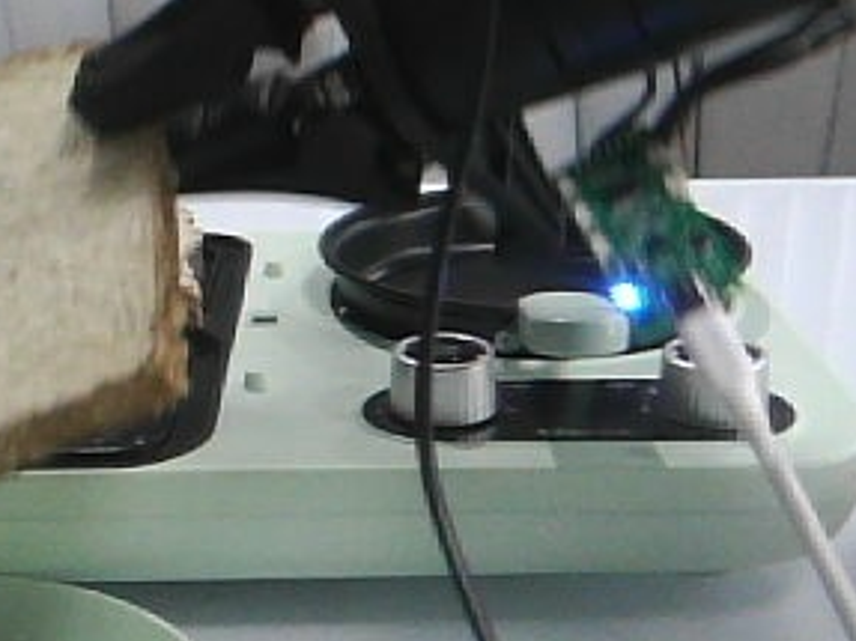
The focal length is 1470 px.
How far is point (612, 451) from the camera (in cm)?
43.4
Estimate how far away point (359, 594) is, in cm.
48.0
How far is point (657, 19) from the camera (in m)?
0.294
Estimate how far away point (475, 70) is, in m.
0.309
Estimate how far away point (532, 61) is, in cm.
30.4
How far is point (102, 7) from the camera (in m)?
1.793
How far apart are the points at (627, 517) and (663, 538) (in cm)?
1.3
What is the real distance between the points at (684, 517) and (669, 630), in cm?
4.8
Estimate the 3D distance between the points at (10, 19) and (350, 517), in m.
1.494
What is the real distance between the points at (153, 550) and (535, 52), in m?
0.195
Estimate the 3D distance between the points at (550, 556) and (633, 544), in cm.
2.5
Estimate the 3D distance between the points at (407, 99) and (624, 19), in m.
0.049
